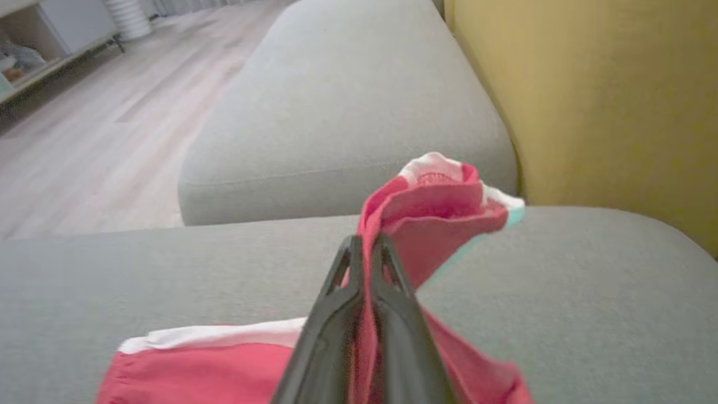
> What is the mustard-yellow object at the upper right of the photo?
It appears to be the backrest or a back cushion of a sofa.
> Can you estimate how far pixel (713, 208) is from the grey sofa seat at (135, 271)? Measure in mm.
~696 mm
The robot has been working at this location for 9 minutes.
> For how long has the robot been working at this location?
The robot has been working at this location for 9 minutes.
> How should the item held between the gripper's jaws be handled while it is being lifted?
It should be gripped firmly and lifted slowly so that it does not slip or snag.
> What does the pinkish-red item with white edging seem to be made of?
It seems to be made of soft fabric.
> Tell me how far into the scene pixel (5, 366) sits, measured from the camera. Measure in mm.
It's roughly 268 mm from the lens.
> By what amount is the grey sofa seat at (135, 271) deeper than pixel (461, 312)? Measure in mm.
Something like 86 mm.
